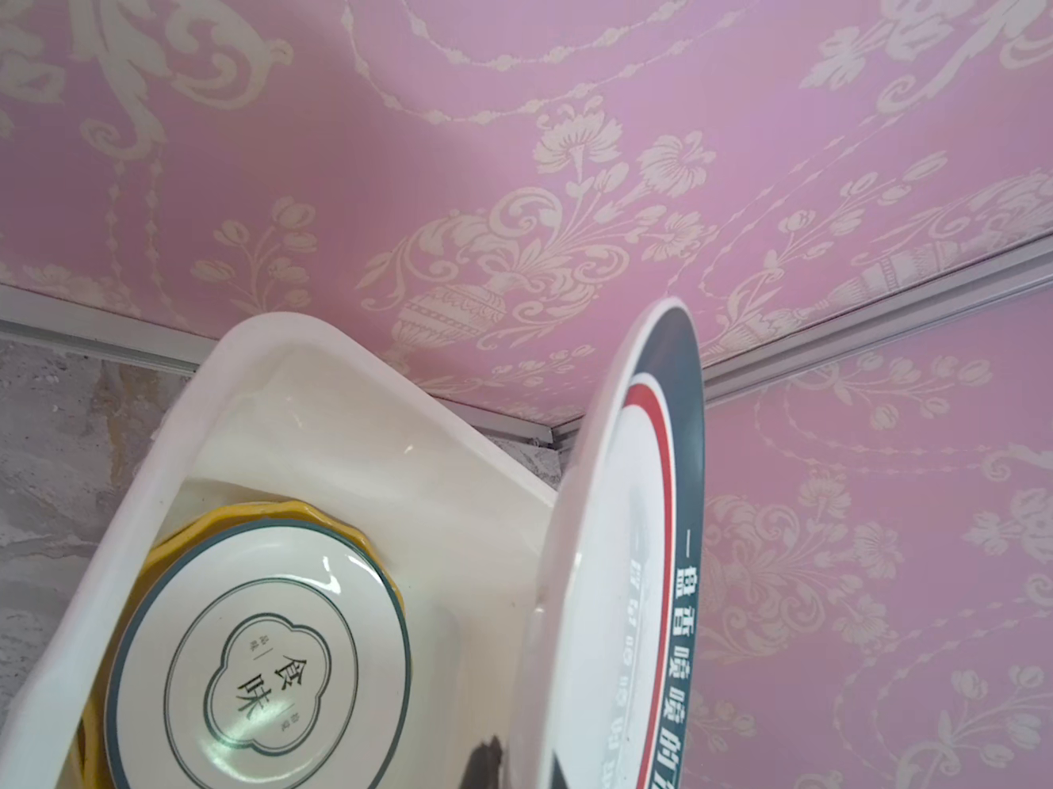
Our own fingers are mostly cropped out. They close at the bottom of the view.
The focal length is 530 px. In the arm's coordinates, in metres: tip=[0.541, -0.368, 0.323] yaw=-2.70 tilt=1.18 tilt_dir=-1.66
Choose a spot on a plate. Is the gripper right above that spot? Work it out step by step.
Plate: pixel (260, 681)
Going straight down, the gripper lands at: (83, 756)
Error right in the picture ≈ 0.079 m
Error up in the picture ≈ 0.037 m
Picture right, in the arm's axes = (cos(yaw), sin(yaw)) = (cos(-2.70), sin(-2.70)) = (-0.904, -0.427)
Picture up, in the arm's axes = (-sin(yaw), cos(yaw)) = (0.427, -0.904)
Move = error right × picture right + error up × picture up = 0.079 × (-0.904, -0.427) + 0.037 × (0.427, -0.904) = (-0.056, -0.067) m
Target = tip + move = (0.541, -0.368) + (-0.056, -0.067) = (0.485, -0.435) m
Length of the move = √((-0.056)² + (-0.067)²) = 0.087 m
Lined up (within 0.02 m)? 0.087 ≥ 0.02, so no
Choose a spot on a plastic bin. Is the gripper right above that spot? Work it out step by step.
Plastic bin: pixel (292, 421)
Going straight down, the gripper lands at: (83, 756)
Error right in the picture ≈ 0.021 m
Error up in the picture ≈ 0.138 m
Picture right, in the arm's axes = (cos(yaw), sin(yaw)) = (cos(-2.70), sin(-2.70)) = (-0.904, -0.427)
Picture up, in the arm's axes = (-sin(yaw), cos(yaw)) = (0.427, -0.904)
Move = error right × picture right + error up × picture up = 0.021 × (-0.904, -0.427) + 0.138 × (0.427, -0.904) = (0.040, -0.134) m
Target = tip + move = (0.541, -0.368) + (0.040, -0.134) = (0.581, -0.502) m
Length of the move = √(0.040² + (-0.134)²) = 0.140 m
Lined up (within 0.02 m)? 0.140 ≥ 0.02, so no
